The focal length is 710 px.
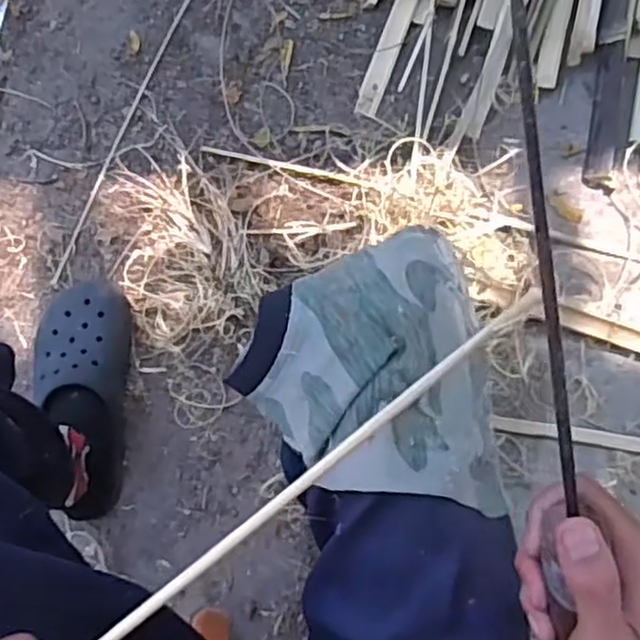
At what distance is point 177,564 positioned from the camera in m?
0.882

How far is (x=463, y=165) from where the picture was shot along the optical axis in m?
0.971

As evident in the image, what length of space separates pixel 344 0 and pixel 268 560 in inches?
31.84

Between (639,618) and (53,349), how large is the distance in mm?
706

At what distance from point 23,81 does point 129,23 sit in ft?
0.592

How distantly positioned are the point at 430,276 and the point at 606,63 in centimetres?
73.3

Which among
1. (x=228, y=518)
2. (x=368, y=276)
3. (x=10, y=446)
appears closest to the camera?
(x=368, y=276)

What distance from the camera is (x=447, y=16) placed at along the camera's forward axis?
1.028 m

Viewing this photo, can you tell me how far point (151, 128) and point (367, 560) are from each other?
2.388 feet

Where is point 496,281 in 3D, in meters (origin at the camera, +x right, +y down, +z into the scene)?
(0.222, -0.052, 0.911)

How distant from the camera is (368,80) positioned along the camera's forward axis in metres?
1.023

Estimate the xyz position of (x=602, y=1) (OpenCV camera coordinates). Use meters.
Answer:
(0.403, -0.459, 1.012)

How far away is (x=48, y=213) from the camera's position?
0.957 meters

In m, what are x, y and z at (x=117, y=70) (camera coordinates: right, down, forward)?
(-0.302, -0.371, 1.016)

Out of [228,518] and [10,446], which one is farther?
[228,518]

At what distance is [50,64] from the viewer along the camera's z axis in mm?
1015

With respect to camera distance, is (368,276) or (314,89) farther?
(314,89)

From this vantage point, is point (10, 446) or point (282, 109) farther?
point (282, 109)

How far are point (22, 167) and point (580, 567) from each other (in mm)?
910

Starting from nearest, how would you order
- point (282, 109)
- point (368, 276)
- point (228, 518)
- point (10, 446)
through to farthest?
point (368, 276) < point (10, 446) < point (228, 518) < point (282, 109)

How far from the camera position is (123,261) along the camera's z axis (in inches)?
36.70

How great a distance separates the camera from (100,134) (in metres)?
0.991

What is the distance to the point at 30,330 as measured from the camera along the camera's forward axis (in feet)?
3.048
